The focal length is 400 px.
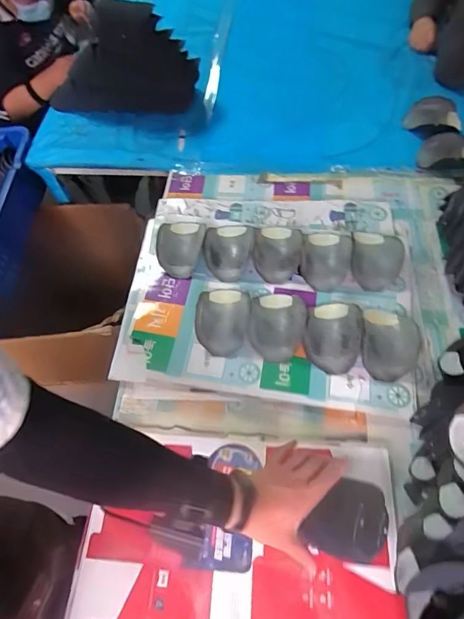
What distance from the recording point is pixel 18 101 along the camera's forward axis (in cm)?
130.0

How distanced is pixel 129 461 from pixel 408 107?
44.59 inches

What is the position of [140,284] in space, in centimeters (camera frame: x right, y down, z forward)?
(-19.7, -5.5, 85.1)

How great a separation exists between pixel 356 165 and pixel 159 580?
940mm

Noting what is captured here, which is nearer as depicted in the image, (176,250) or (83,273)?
(176,250)

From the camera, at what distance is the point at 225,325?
77.3cm

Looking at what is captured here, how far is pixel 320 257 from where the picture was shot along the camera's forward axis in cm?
84.8

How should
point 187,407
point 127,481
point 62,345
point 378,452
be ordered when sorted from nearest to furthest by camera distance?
point 127,481, point 378,452, point 187,407, point 62,345

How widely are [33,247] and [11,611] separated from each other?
1.105 m

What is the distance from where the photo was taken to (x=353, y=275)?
82.4cm

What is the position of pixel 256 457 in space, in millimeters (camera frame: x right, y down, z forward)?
(40, 243, 680)

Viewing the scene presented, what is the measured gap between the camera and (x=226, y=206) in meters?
0.943

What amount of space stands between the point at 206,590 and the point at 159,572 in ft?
0.241

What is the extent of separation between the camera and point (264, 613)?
23.19 inches

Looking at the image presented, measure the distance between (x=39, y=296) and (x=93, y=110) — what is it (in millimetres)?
641

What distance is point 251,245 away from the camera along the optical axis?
33.51 inches

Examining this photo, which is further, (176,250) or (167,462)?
(176,250)

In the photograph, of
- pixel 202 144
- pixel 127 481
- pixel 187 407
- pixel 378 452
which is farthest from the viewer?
pixel 202 144

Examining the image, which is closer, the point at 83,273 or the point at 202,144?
the point at 202,144

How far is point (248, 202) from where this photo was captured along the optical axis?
0.941 meters

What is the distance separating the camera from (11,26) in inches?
50.08

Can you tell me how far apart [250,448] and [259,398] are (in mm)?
85

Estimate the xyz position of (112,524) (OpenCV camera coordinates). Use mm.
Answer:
(-187, 331, 640)
